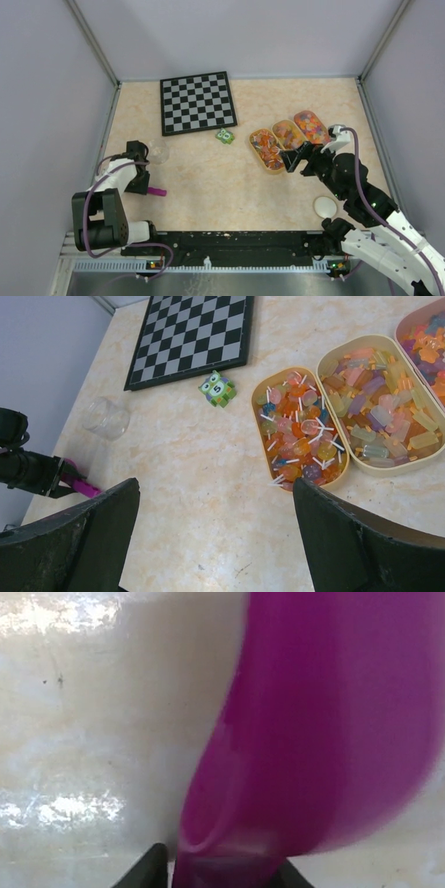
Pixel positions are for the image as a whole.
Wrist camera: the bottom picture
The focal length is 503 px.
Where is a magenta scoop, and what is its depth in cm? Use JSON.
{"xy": [328, 687], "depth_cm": 12.7}
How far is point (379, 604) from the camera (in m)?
0.119
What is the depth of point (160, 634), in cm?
12.3
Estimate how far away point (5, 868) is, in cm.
15.4
